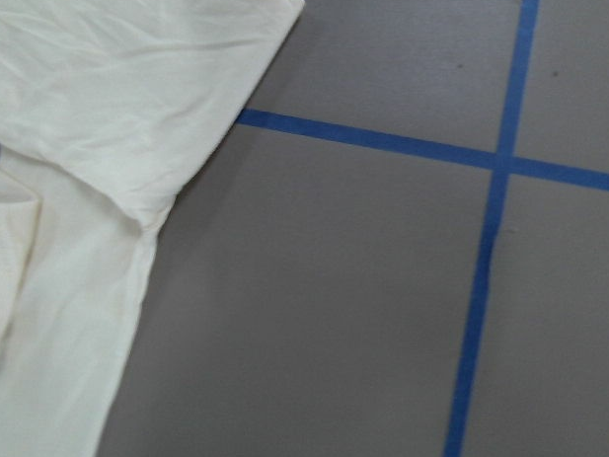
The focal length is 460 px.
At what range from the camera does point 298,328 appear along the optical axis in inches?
10.41

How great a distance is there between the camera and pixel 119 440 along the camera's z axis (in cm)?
27.1

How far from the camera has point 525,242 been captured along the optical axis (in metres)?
0.253

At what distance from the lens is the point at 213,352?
0.882 feet

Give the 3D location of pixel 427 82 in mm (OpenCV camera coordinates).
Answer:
(71, -85, 264)

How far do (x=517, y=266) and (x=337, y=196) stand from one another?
108mm

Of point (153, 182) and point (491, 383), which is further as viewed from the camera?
point (153, 182)

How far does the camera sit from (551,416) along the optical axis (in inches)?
9.72

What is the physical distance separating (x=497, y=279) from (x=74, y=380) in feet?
0.830

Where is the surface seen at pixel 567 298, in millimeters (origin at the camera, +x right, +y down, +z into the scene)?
(144, 39, 249)

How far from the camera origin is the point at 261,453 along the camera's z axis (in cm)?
26.3

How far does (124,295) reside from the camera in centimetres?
27.2

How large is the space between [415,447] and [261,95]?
22.0 centimetres

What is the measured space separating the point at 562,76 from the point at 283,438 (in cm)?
26.0

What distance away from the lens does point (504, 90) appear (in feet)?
0.849

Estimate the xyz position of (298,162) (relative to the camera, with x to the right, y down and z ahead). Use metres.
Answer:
(-0.003, -0.039, 0.268)

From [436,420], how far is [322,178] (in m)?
0.151

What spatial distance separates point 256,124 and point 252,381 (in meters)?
0.151

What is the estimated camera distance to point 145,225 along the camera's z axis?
0.903 feet
